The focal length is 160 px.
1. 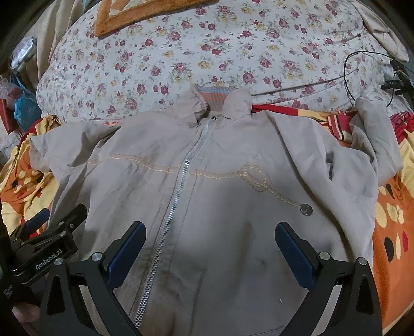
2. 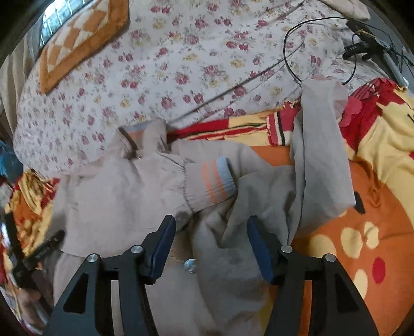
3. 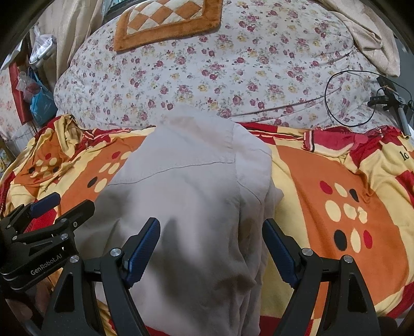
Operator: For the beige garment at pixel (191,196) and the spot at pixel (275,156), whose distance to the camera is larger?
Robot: The spot at pixel (275,156) is more distant.
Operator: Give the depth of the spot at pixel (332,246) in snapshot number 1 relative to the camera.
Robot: The depth is 4.1 in.
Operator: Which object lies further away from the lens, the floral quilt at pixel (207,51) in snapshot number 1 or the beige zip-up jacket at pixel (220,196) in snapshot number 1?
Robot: That would be the floral quilt.
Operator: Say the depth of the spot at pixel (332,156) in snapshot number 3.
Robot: It's roughly 11.8 in from the lens.
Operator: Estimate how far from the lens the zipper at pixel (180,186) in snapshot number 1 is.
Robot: Approximately 6.8 in.
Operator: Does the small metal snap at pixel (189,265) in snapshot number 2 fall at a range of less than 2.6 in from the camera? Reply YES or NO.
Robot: NO
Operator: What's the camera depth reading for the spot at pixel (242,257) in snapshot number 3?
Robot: The camera is 4.2 in from the spot at pixel (242,257) in snapshot number 3.
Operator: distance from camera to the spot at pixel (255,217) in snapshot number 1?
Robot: About 5.6 in.
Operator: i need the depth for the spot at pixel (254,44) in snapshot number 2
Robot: Looks like 9.7 in.
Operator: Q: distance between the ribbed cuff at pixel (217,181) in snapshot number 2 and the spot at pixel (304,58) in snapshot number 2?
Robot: They're about 14.0 in apart.
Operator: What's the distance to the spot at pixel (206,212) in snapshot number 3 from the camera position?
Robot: Maybe 5.0 in.
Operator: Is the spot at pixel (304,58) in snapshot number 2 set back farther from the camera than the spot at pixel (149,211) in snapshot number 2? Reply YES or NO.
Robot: YES
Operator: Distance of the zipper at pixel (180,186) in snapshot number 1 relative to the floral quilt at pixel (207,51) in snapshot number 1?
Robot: Looks like 12.7 in.
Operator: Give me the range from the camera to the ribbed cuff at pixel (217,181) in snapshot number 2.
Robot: About 6.3 in.
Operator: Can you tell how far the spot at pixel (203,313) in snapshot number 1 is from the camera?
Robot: Approximately 3.5 in.
